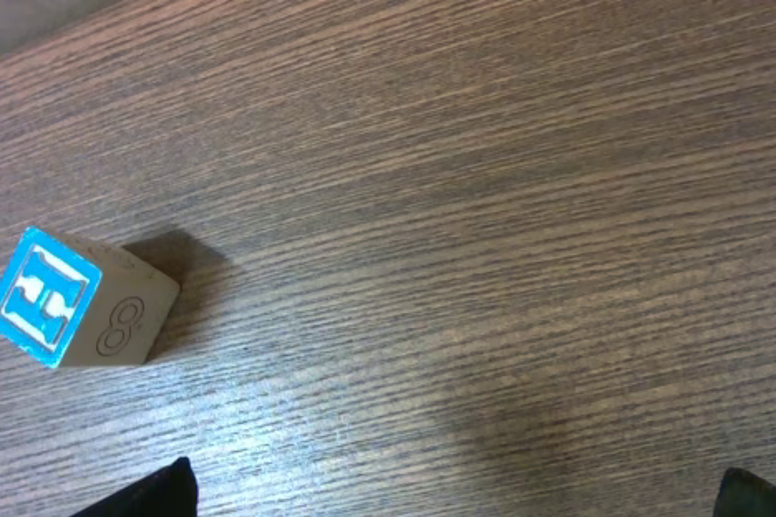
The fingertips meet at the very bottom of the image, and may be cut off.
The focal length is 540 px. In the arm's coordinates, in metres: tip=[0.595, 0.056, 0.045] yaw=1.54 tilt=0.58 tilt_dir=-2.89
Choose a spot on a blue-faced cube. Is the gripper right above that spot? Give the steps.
Blue-faced cube: pixel (83, 299)
Where the gripper would land: (490, 448)
Error right in the image ≈ -0.104 m
Error up in the image ≈ 0.039 m
Image right, in the arm's axes = (cos(yaw), sin(yaw)) = (cos(1.54), sin(1.54)) = (0.031, 1.000)
Image up, in the arm's axes = (-sin(yaw), cos(yaw)) = (-1.000, 0.031)
Move = error right · image right + error up · image up = -0.104 · (0.031, 1.000) + 0.039 · (-1.000, 0.031) = (-0.042, -0.103) m
Target = tip + move = (0.595, 0.056) + (-0.042, -0.103) = (0.553, -0.047) m
Distance to move = √((-0.042)² + (-0.103)²) = 0.111 m
Lined up (within 0.02 m)? 0.111 ≥ 0.02, so no
